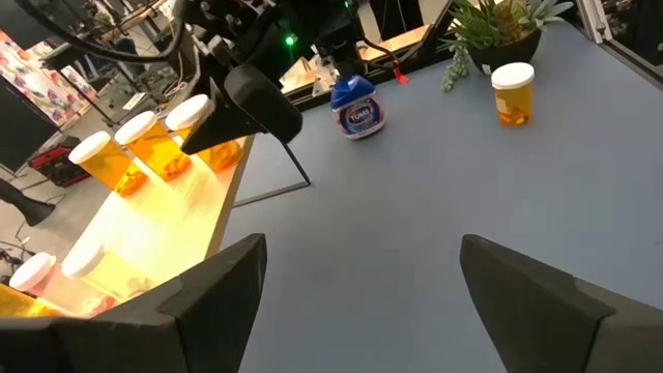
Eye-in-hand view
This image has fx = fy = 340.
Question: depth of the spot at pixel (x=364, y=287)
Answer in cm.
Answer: 35.6 centimeters

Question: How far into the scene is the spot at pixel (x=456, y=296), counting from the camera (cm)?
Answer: 31.1 centimeters

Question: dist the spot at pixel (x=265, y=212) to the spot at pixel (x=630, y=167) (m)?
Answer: 0.439 meters

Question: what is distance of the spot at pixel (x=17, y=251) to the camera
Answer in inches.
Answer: 104.2 inches

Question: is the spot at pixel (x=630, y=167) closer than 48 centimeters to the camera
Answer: yes

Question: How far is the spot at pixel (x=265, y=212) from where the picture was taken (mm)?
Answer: 508 millimeters

